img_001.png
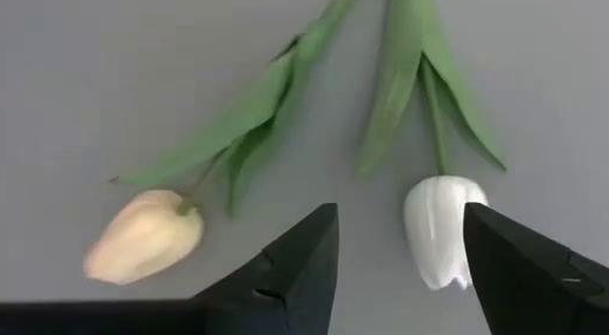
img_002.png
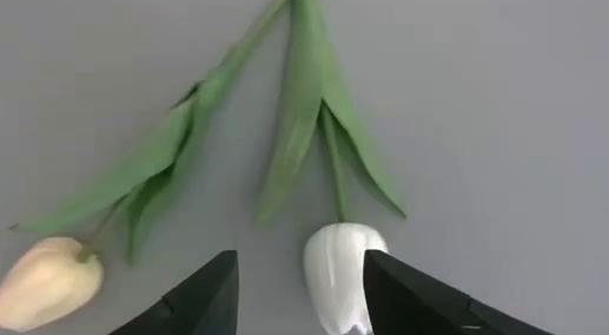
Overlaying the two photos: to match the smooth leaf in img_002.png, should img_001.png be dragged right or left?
left

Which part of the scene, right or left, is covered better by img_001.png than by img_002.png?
left

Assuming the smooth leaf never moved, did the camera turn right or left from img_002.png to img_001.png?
left

